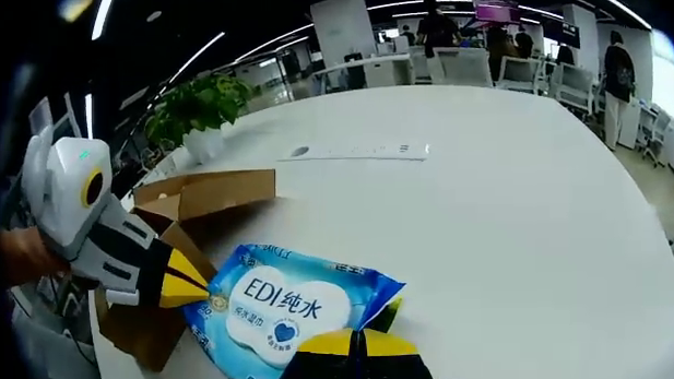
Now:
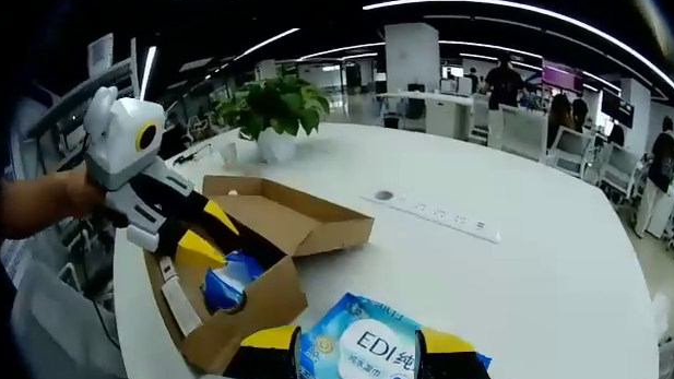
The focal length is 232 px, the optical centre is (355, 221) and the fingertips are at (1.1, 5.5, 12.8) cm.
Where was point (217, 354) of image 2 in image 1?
[136, 334]
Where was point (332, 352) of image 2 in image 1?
[226, 309]
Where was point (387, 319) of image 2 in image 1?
[277, 261]
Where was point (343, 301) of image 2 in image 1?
[235, 255]
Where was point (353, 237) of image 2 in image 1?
[250, 192]
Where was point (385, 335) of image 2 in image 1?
[272, 278]
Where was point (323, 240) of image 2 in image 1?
[210, 200]
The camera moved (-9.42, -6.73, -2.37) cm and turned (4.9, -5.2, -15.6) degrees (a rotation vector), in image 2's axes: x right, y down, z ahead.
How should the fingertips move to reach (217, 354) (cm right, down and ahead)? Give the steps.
Same point in image 1: (136, 334)
Lens distortion: too large to triangulate
Depth by eye: about 17.2 cm
Right of the camera: about -13.6 cm
Down from the camera: about 13.2 cm
Offset = (right, down, depth) - fingertips = (-13.6, 13.2, 17.2) - (1.1, 5.5, 12.8) = (-14.7, 7.7, 4.4) cm
Would the fingertips close on that exact spot? no
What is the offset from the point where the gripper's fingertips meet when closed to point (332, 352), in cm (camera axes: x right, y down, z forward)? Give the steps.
Same point in image 1: (226, 309)
Lens distortion: too large to triangulate
Depth by eye: about 19.3 cm
Right of the camera: about -2.2 cm
Down from the camera: about 12.3 cm
Offset = (right, down, depth) - fingertips = (-2.2, 12.3, 19.3) - (1.1, 5.5, 12.8) = (-3.3, 6.8, 6.5) cm
Would the fingertips close on that exact spot? no
